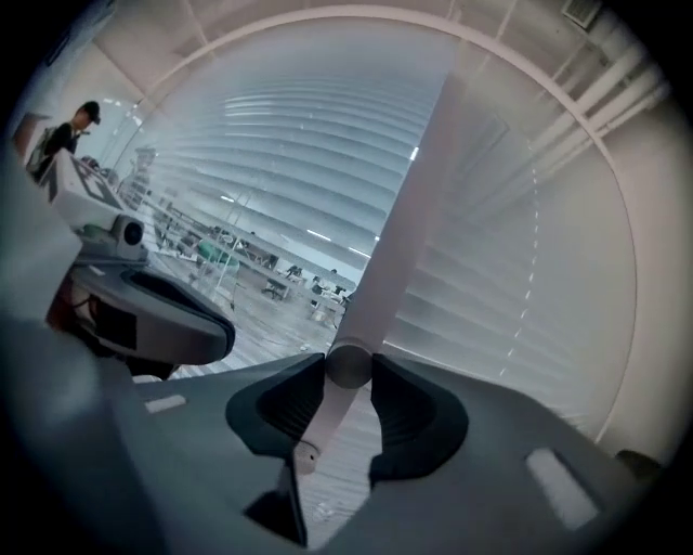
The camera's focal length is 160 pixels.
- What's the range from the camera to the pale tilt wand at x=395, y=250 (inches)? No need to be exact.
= 5
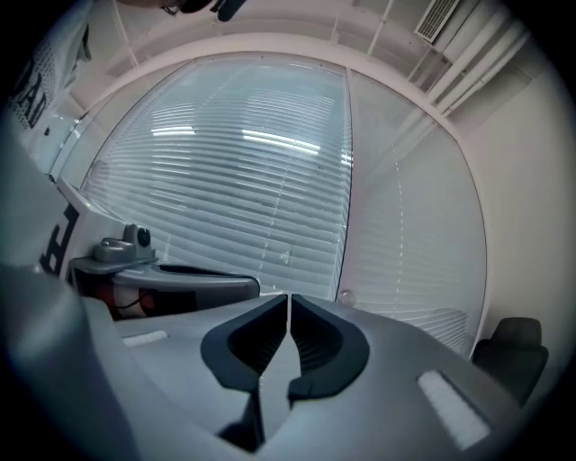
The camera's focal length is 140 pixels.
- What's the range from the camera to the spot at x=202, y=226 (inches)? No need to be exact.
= 10
